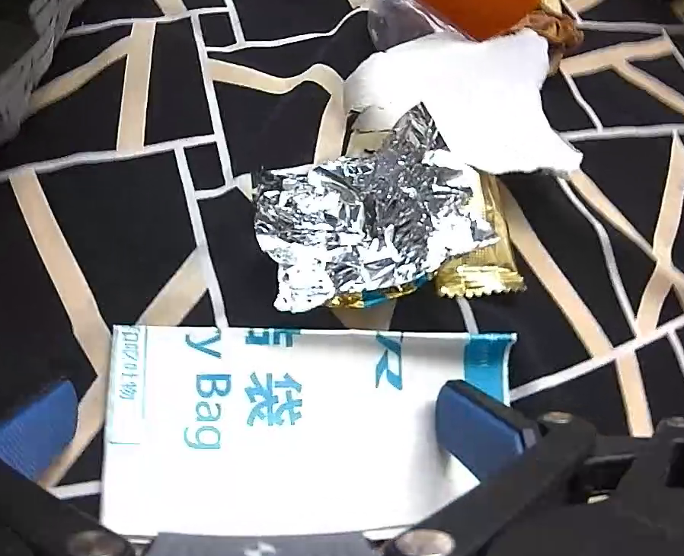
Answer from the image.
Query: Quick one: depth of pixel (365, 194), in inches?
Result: 7 inches
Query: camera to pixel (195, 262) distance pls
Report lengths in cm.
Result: 17 centimetres
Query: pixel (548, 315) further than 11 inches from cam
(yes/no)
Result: No
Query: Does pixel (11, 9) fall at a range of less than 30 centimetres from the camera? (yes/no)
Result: Yes
